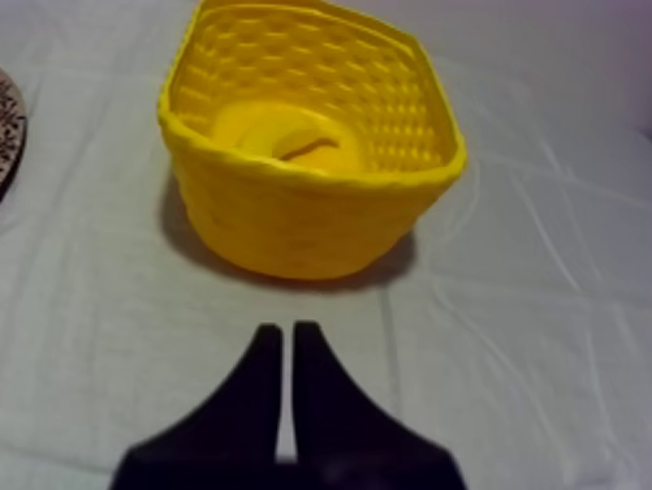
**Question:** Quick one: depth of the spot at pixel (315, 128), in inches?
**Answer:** 17.1 inches

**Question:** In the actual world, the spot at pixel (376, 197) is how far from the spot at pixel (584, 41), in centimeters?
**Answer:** 56.8 centimeters

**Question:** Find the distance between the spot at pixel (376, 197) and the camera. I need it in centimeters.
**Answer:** 25.5 centimeters

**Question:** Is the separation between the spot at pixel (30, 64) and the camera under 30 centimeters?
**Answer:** No

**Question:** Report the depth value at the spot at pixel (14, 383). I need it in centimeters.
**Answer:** 23.0 centimeters

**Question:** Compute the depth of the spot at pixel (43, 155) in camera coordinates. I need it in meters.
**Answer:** 0.339 meters

